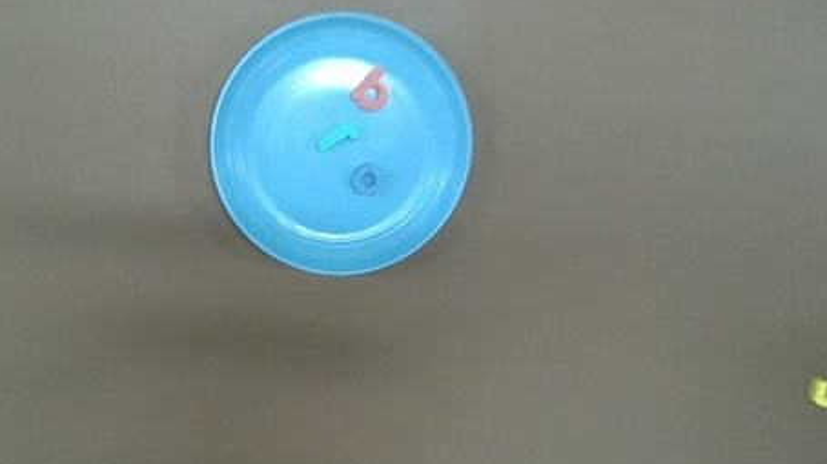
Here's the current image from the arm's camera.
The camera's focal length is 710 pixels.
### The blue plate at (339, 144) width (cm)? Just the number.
19.8

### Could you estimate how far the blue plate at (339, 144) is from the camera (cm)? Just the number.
55.3

